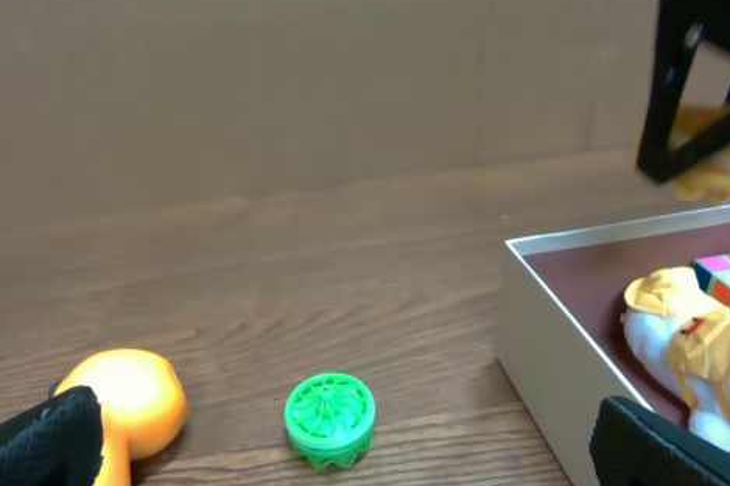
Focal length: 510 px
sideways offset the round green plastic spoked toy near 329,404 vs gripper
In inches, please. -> Measured sideways from the fingers, the position of the round green plastic spoked toy near 329,404 is 0.4 inches left.
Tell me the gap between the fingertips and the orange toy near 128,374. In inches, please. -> The gap from the gripper tips to the orange toy near 128,374 is around 8.7 inches.
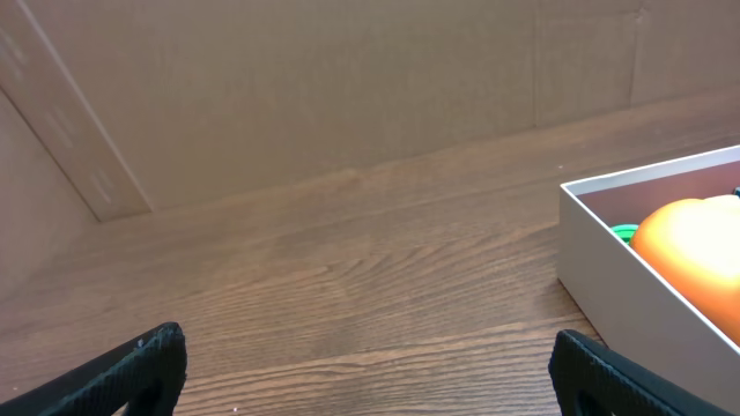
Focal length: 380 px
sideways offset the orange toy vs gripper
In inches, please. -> Measured sideways from the fingers, the position of the orange toy is 7.1 inches right.
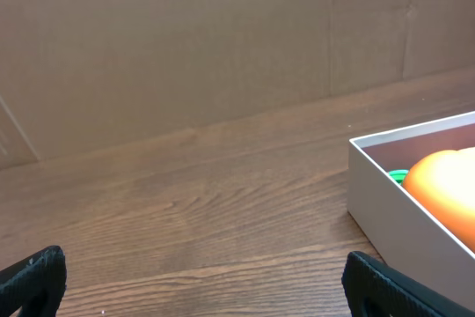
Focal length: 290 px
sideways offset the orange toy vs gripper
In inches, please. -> Measured sideways from the fingers, the position of the orange toy is 7.0 inches right.
